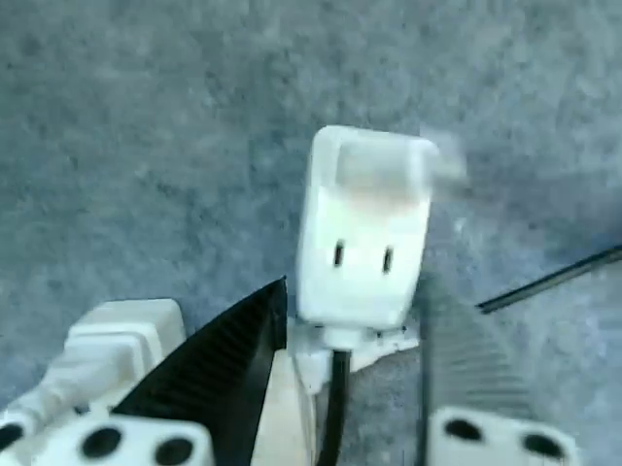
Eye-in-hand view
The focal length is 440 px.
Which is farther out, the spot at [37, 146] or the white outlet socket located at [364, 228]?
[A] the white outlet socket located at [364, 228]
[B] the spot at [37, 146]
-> B
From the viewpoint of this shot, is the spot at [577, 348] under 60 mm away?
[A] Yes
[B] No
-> B
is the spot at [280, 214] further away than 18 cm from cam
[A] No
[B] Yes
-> A
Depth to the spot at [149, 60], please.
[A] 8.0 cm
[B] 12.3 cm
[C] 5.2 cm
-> B
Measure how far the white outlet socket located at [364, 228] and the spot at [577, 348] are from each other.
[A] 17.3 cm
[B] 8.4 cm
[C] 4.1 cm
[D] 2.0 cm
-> B
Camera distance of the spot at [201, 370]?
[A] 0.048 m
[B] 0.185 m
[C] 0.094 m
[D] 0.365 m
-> C
